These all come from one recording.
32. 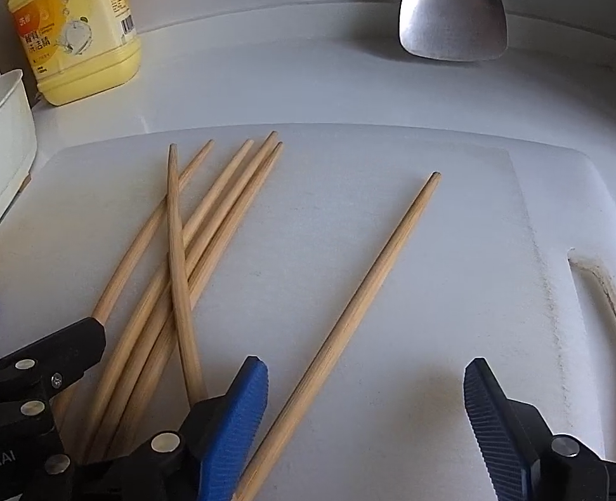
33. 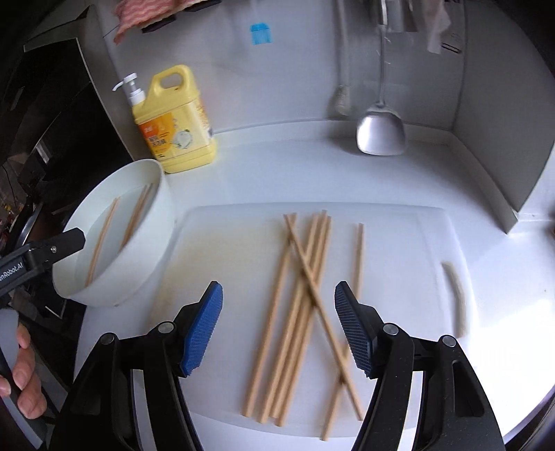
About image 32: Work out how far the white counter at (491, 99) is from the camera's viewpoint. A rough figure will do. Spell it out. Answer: Two hundred fifty-nine millimetres
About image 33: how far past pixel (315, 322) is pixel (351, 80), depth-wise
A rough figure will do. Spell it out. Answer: One hundred twelve millimetres
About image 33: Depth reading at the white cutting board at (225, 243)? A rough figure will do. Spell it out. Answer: Two hundred sixty-eight millimetres
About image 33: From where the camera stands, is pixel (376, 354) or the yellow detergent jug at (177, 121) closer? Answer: Pixel (376, 354)
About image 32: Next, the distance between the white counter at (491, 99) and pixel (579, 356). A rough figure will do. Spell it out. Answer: Two hundred sixteen millimetres
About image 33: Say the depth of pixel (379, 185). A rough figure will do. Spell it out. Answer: Three hundred seven millimetres
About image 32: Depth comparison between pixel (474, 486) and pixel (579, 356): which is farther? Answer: Pixel (579, 356)
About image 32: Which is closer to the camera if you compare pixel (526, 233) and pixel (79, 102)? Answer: Pixel (526, 233)
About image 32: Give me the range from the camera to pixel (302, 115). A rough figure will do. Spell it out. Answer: Two hundred fifty-eight millimetres
